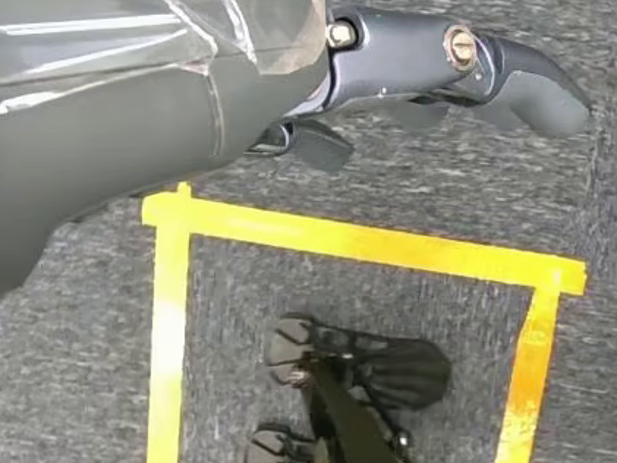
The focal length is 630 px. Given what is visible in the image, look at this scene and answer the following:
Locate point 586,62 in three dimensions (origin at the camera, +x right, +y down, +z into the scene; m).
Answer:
(0.243, -0.150, 0.526)

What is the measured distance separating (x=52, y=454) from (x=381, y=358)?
13.62 inches

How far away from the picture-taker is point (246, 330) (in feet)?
2.036

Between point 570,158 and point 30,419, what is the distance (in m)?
0.578

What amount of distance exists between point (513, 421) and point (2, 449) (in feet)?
1.669

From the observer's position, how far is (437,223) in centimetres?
57.4

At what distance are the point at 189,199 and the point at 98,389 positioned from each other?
0.212 metres

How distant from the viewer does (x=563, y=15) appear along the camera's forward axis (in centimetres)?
52.3

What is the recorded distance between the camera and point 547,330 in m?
0.577

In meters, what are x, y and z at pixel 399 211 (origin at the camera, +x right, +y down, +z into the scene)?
(0.084, -0.018, 0.577)

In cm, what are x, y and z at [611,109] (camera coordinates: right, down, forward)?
(26.9, -11.1, 53.1)

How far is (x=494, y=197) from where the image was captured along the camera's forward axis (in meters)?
0.562

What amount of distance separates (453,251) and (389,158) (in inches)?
4.08

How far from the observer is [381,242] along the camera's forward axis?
0.584 metres

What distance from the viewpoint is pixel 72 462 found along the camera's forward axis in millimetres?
672

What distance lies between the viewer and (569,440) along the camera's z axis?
597mm

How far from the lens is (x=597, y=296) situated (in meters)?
0.565

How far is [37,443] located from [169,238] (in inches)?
10.03
